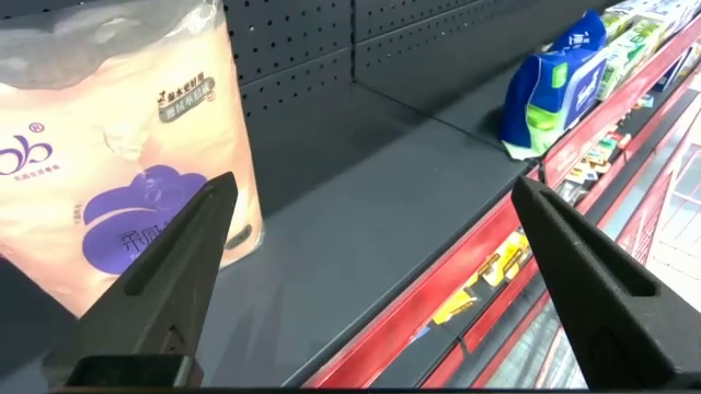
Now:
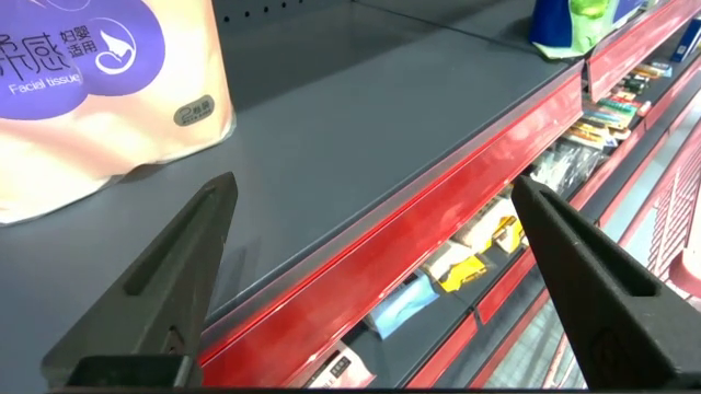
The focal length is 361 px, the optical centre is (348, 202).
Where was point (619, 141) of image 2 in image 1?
[599, 175]
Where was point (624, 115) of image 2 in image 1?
[605, 148]
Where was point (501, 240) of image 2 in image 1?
[486, 274]
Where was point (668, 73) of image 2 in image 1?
[650, 104]
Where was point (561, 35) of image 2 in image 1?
[523, 137]
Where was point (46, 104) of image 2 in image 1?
hidden
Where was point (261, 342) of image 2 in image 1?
out of view
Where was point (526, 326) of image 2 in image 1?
[515, 343]
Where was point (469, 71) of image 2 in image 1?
[447, 174]
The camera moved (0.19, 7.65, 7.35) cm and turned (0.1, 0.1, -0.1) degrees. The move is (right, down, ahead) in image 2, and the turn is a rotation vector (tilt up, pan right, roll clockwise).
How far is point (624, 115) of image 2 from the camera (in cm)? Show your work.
In image 1: (605, 148)
Lens distortion: small
Without the rotation = (605, 148) rotated by (-0.1, -0.1, 0.1) degrees = (604, 149)
Parallax in y = 149 - 115 = 34 px
Pixels from centre = 149 - 202 = -53 px
Depth = (focal length · move down - pixels from centre · move ahead) / parallax = (361 · 7.65 - (-53) · 7.35) / 34 = (2761.65 - (-389.55)) / 34 = 3151.2 / 34 = 92.7 cm
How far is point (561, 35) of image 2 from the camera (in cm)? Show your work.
In image 1: (523, 137)
Lens distortion: small
Without the rotation = (523, 137) rotated by (-0.1, -0.1, 0.1) degrees = (522, 138)
Parallax in y = 138 - 35 = 103 px
Pixels from centre = 138 - 202 = -64 px
Depth = (focal length · move down - pixels from centre · move ahead) / parallax = (361 · 7.65 - (-64) · 7.35) / 103 = (2761.65 - (-470.4)) / 103 = 3232.05 / 103 = 31.4 cm
